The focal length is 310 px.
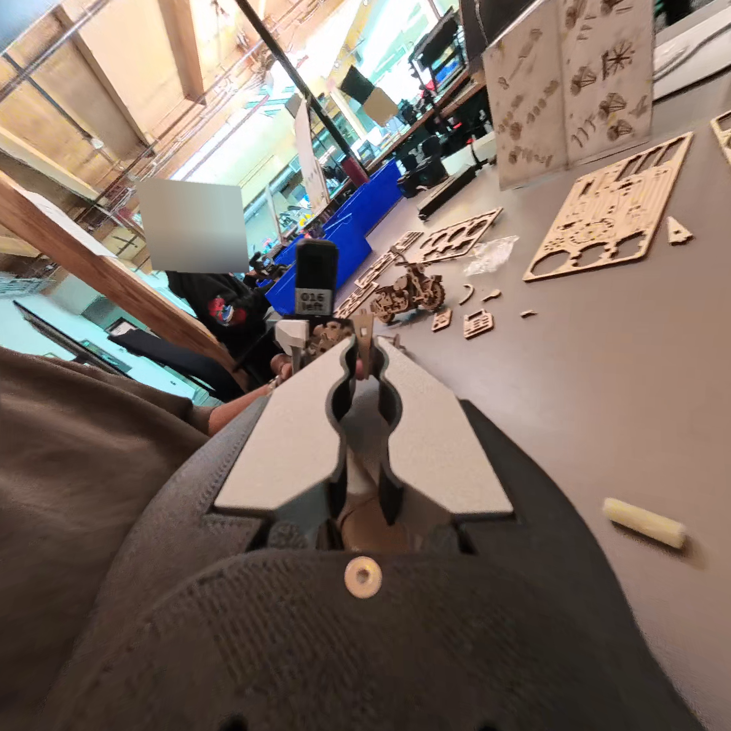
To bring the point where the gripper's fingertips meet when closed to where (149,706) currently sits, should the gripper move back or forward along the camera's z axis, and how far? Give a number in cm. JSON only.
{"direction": "back", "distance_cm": 11.5}

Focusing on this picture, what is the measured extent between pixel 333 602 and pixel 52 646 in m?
0.227

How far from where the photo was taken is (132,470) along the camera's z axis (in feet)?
0.886

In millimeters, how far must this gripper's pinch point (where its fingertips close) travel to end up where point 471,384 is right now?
142

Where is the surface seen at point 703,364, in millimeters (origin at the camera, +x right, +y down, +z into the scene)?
(173, 0, 157)

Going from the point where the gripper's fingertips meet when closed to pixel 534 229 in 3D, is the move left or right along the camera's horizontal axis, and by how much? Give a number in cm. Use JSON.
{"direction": "right", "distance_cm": 19.1}

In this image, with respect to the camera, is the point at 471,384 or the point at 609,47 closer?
the point at 471,384

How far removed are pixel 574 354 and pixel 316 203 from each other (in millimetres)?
1537

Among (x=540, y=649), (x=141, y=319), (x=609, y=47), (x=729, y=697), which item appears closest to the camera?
(x=540, y=649)

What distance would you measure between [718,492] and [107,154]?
648.5cm

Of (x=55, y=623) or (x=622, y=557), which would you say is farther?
(x=55, y=623)

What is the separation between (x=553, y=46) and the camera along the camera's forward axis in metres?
0.339

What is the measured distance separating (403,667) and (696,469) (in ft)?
0.549

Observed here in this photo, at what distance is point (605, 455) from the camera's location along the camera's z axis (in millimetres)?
160

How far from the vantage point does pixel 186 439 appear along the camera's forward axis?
341mm

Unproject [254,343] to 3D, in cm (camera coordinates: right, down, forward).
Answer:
(-49.6, -10.0, 137.4)

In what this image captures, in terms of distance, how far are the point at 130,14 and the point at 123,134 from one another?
5.450 ft

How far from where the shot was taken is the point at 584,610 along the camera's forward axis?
50mm

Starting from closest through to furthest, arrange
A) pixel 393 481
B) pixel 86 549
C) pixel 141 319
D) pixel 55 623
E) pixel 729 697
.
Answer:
1. pixel 393 481
2. pixel 729 697
3. pixel 55 623
4. pixel 86 549
5. pixel 141 319

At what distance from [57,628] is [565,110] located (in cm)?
62.5

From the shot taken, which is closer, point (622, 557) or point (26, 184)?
point (622, 557)

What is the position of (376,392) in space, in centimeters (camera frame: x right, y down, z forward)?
(1.3, 3.1, 35.0)

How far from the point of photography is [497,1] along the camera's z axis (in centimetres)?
38.6

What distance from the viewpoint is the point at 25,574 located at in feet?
0.570

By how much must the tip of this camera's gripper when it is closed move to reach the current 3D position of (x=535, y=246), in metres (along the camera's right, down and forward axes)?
(0.180, -0.111, 0.171)

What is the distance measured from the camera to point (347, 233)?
0.764 meters

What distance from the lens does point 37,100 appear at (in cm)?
302.9
